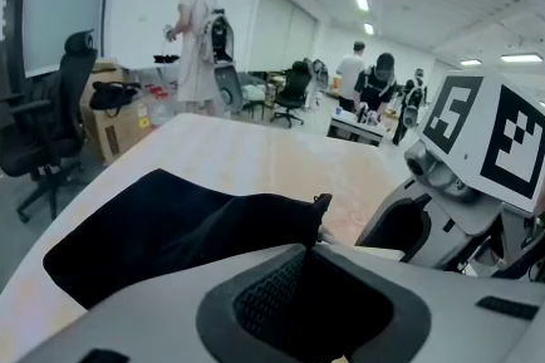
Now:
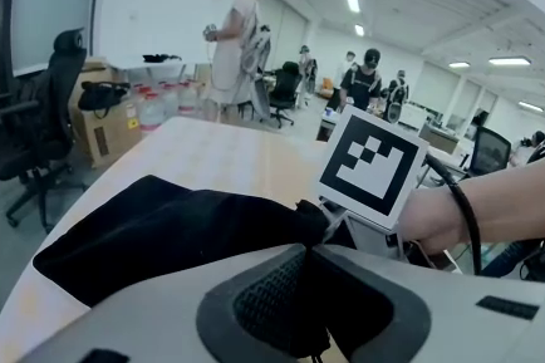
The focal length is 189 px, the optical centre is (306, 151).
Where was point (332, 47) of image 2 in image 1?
[341, 46]
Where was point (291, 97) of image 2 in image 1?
[301, 96]
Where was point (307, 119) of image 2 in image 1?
[317, 119]
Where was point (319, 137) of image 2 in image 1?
[329, 135]
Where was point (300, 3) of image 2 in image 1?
[309, 2]
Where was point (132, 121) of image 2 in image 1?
[143, 120]
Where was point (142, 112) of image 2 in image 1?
[153, 111]
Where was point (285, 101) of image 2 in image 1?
[295, 100]
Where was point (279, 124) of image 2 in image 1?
[289, 124]
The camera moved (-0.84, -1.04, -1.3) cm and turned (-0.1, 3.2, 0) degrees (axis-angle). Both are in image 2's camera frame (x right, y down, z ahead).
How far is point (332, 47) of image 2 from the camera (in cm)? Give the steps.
Same point in image 1: (341, 46)
Lens distortion: too large to triangulate
Depth by eye ≈ 548.6 cm
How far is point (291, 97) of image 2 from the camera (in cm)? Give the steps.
Same point in image 1: (301, 96)
Lens distortion: small
With the camera's turn undone = (301, 96) rotated by (0.1, -3.2, 0) degrees = (290, 95)
Shift in y = 95 - 97 = -2 px, too small to triangulate
Depth by eye ≈ 349.1 cm
